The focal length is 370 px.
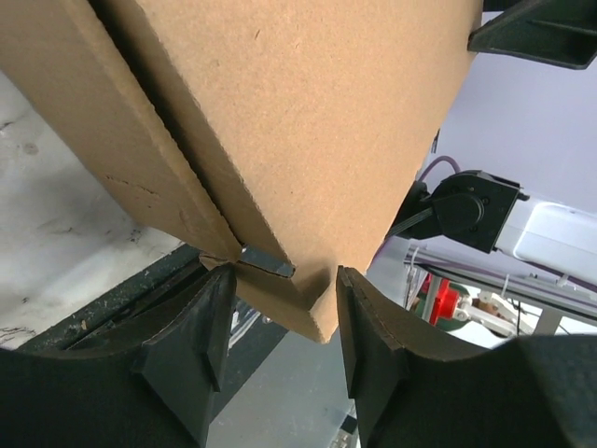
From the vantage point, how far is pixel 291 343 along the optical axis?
0.363m

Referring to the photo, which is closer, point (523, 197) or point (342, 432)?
point (523, 197)

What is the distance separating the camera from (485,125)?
0.589 m

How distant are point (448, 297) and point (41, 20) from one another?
142.9 cm

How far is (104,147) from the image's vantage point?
0.382 feet

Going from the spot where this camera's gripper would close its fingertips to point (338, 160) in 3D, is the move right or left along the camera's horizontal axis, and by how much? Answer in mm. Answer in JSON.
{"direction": "right", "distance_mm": 21}

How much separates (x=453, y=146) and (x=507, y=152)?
85 millimetres

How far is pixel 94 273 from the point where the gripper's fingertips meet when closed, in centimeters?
8.4

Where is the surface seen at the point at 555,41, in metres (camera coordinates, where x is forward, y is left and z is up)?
(0.246, -0.173, 0.127)

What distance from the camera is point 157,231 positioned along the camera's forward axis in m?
0.182

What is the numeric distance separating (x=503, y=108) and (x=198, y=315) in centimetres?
61.6

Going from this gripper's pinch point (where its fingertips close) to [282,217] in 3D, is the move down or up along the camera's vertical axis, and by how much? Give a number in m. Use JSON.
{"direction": "up", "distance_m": 0.022}

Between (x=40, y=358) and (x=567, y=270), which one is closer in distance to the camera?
(x=40, y=358)

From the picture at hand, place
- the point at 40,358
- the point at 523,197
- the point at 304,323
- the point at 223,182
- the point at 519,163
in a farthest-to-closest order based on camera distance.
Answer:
the point at 519,163
the point at 523,197
the point at 304,323
the point at 223,182
the point at 40,358

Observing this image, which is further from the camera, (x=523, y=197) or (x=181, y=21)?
(x=523, y=197)

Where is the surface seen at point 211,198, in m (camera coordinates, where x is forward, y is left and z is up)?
(0.115, 0.029, 0.010)

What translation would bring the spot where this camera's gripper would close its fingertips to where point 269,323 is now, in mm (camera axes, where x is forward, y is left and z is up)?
(162, 21, -62)

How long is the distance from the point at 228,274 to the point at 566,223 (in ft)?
0.973

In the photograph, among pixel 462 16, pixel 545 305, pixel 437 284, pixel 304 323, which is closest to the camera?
pixel 304 323

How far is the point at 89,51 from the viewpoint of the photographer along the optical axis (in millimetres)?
79

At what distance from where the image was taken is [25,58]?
3.87 inches

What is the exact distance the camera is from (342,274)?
0.135m

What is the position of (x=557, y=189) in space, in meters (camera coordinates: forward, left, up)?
(0.574, -0.406, 0.063)

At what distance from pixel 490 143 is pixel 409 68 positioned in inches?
19.70

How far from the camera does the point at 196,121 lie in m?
0.089

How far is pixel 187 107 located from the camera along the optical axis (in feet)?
0.283
